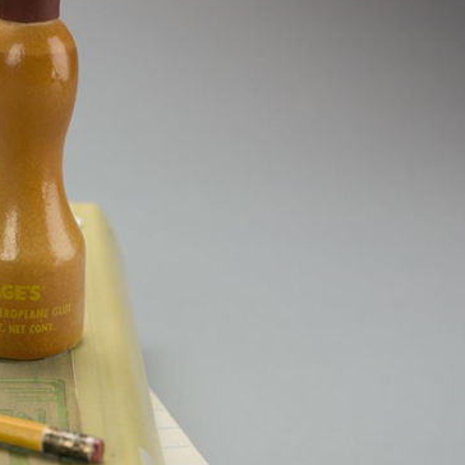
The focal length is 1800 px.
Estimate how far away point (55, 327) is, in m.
0.485
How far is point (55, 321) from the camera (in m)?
0.484
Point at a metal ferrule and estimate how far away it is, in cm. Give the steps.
Location: (70, 445)
Endpoints: (41, 437), (99, 451)
Size in the image = √((99 - 41)² + (451 - 437)²) = 60 px
True size ≈ 1.5 cm
Depth = focal length × true size / size in the image = 1800 × 1.5 / 60 = 45.0 cm
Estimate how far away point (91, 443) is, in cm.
44.6
